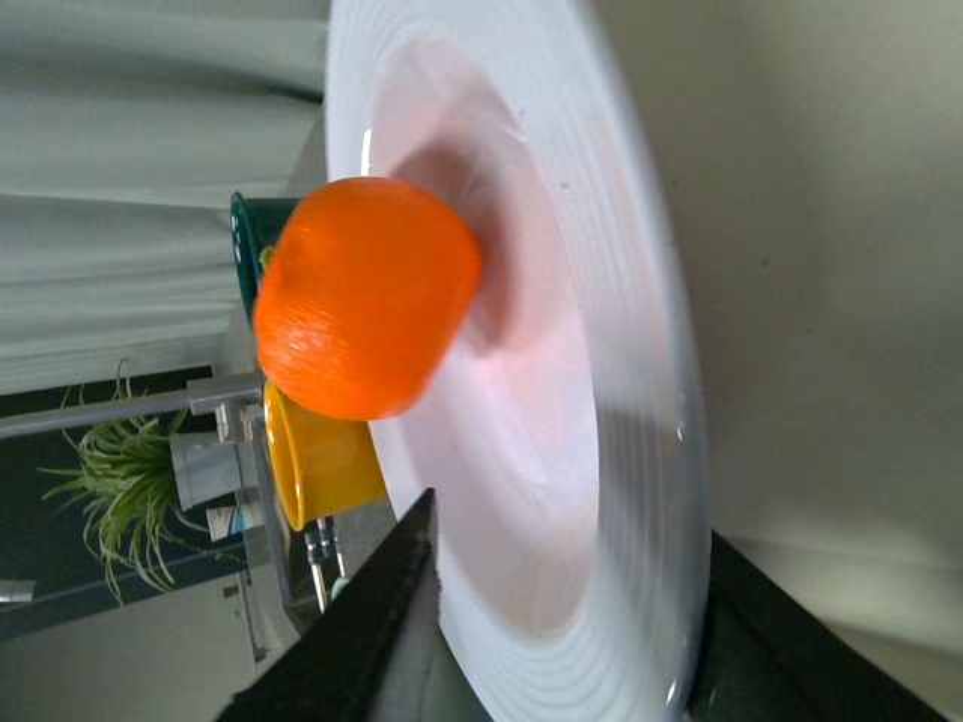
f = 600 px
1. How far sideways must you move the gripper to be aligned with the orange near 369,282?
Roughly 3.7 cm left.
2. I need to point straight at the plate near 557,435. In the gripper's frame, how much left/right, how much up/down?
Shift 1.4 cm right and 3.4 cm down.
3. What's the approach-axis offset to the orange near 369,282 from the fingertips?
7.0 cm forward.
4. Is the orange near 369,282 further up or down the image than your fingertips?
In the image, the orange near 369,282 appears further up.
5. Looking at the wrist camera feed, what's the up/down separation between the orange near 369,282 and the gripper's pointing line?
Approximately 1.1 cm up.
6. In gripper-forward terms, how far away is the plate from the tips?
Around 6.6 cm to go.
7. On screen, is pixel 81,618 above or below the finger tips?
In the picture, pixel 81,618 is below the finger tips.
